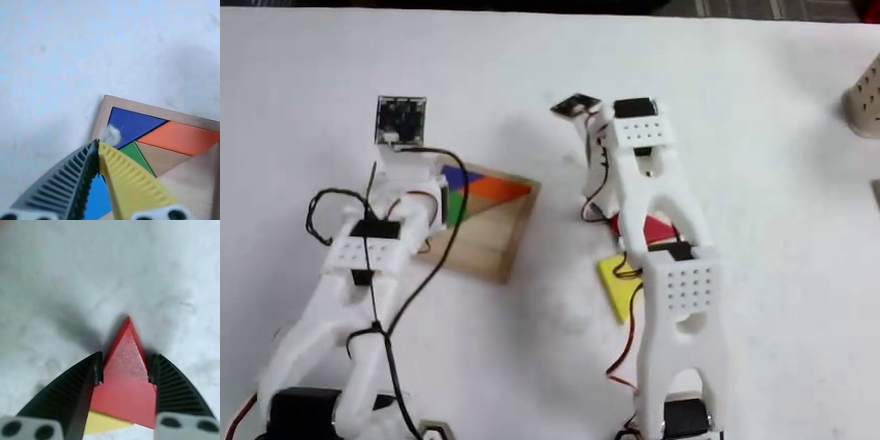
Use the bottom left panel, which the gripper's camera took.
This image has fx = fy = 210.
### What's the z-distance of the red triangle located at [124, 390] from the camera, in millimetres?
121 mm.

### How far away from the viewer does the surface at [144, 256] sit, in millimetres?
80 mm.

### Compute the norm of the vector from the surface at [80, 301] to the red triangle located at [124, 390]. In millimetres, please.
60 mm.

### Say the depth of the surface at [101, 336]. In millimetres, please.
104 mm.

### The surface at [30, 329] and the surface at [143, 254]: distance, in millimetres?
66 mm.

